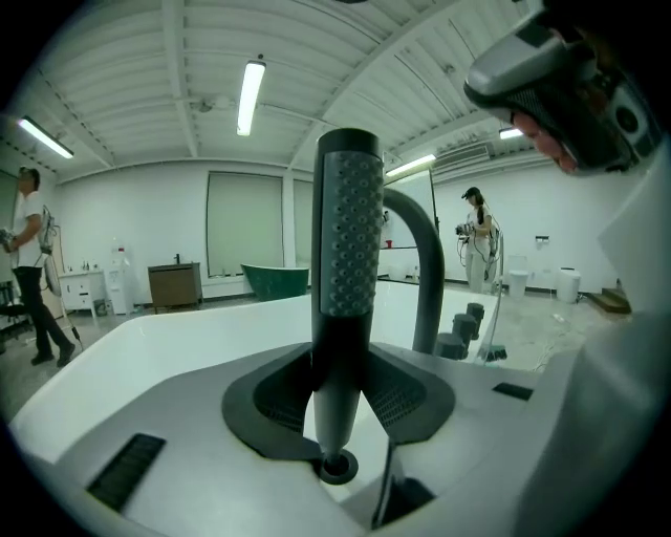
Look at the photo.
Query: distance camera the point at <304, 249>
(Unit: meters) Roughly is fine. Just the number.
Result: 5.22
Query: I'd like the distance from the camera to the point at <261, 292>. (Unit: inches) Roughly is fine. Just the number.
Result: 137
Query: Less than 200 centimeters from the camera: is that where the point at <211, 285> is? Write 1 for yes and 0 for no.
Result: 0
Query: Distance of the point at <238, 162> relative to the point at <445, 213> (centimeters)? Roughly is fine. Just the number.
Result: 697
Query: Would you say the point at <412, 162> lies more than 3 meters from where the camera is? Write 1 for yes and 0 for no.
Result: 1
